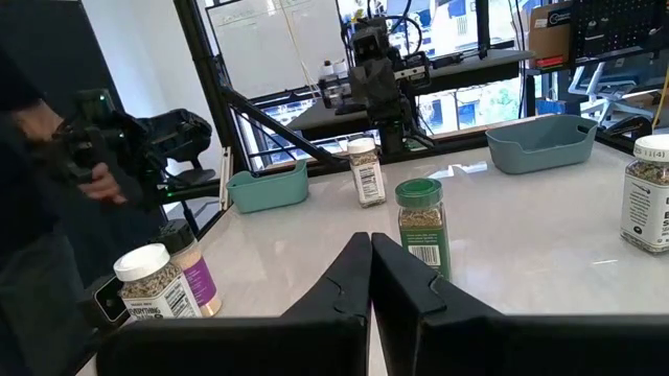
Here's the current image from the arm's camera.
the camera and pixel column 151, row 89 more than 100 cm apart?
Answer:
yep
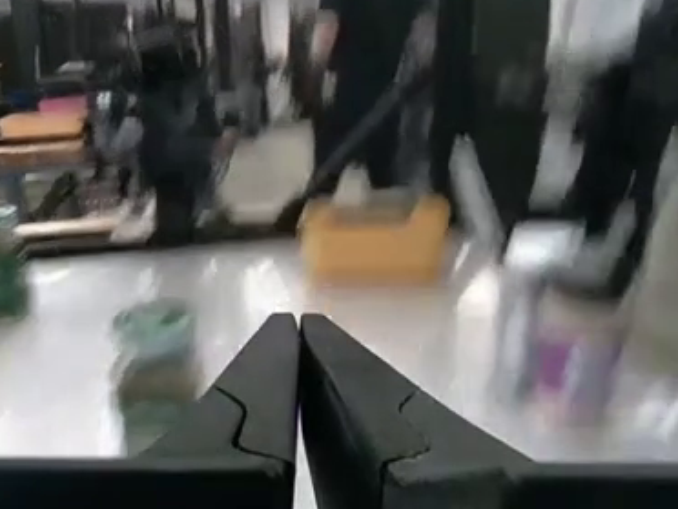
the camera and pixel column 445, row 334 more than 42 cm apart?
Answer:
yep
